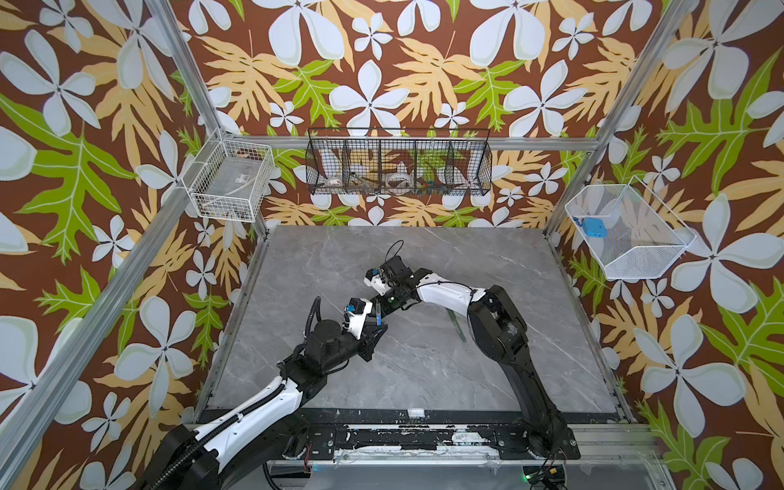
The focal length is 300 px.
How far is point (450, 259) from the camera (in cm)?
114.0
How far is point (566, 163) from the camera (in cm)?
103.0
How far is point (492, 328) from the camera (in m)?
0.58
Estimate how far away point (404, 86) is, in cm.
83.6
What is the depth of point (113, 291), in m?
0.56
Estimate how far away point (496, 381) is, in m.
0.86
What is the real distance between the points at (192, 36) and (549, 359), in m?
1.30
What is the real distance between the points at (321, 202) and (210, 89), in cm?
47.4
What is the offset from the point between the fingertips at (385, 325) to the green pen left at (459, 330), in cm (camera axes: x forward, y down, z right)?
15.8, 5.0, 23.4
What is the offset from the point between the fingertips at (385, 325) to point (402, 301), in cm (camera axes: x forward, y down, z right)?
7.3, -5.4, 4.8
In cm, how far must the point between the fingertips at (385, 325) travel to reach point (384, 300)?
11.8
